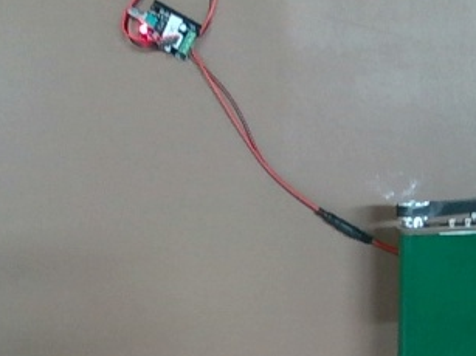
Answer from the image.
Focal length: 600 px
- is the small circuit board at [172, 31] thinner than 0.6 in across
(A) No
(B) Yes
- (A)
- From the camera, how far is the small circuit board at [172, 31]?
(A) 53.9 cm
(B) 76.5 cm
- (A)
